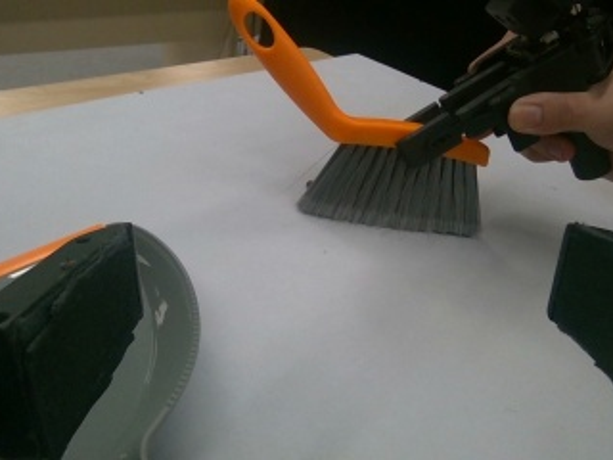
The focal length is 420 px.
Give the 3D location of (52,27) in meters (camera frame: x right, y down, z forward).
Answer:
(-0.796, -0.634, 1.272)

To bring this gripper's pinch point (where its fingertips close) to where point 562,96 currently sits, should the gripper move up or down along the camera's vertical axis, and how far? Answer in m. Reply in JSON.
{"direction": "up", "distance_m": 0.084}

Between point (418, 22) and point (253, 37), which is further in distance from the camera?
point (418, 22)

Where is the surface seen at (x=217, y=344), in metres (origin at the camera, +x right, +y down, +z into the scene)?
(-0.046, 0.058, 0.212)

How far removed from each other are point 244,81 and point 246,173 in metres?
0.217

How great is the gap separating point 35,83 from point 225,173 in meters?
1.348

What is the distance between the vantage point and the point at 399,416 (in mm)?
199

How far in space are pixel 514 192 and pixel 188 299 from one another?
337 mm

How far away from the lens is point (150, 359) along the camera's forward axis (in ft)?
0.639

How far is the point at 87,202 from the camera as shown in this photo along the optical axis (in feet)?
0.914

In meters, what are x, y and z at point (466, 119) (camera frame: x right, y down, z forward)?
(0.101, -0.070, 0.264)

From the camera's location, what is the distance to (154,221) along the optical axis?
277 mm

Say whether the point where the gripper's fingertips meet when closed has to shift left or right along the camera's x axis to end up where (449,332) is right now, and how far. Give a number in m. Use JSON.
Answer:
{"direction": "right", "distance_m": 0.076}

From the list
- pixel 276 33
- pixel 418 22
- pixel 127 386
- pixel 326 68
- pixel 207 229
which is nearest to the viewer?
pixel 127 386

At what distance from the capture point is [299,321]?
234mm

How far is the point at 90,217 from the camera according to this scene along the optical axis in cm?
26.7

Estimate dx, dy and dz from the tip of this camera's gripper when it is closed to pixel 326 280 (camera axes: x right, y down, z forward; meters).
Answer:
(0.004, 0.026, 0.150)

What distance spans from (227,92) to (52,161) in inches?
8.59

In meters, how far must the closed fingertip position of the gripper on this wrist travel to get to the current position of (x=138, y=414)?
0.121

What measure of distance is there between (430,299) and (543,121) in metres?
0.125

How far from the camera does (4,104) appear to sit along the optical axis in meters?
0.398

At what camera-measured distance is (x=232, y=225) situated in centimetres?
28.8

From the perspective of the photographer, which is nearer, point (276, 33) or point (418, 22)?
point (276, 33)

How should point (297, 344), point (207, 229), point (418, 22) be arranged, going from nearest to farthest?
point (297, 344) → point (207, 229) → point (418, 22)

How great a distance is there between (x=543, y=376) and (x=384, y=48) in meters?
1.043

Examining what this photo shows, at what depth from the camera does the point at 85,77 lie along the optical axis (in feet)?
4.628

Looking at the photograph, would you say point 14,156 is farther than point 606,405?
Yes
